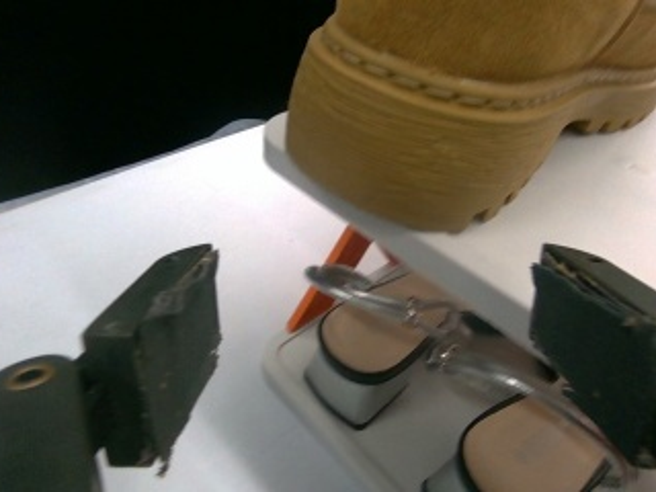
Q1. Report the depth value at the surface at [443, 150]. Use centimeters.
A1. Approx. 12.4 cm

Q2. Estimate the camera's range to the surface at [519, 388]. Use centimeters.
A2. Approx. 19.1 cm

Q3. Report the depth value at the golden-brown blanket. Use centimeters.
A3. Not in this picture

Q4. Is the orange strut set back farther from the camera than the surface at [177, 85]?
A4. No

